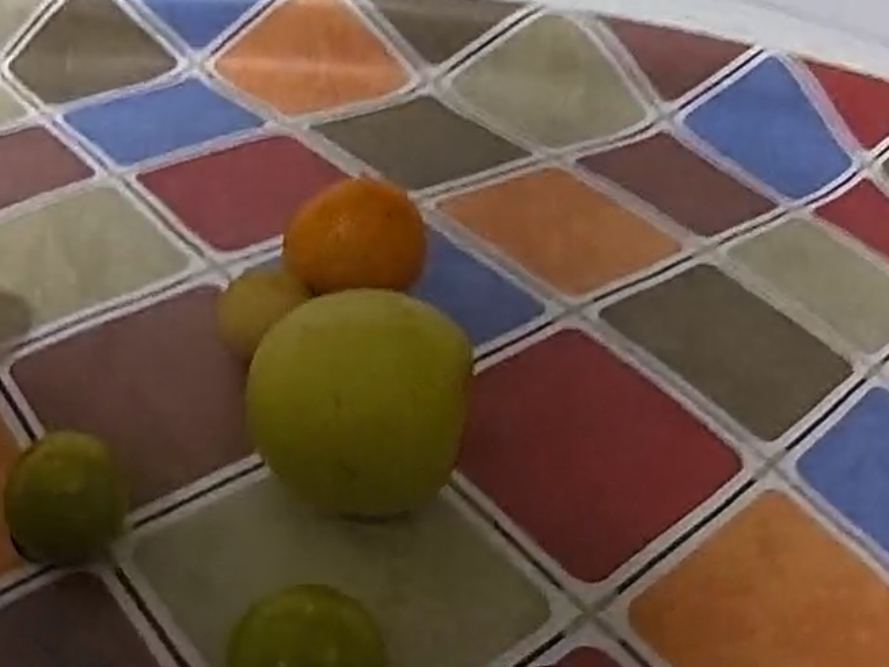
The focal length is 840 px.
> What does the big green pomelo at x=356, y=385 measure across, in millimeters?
46
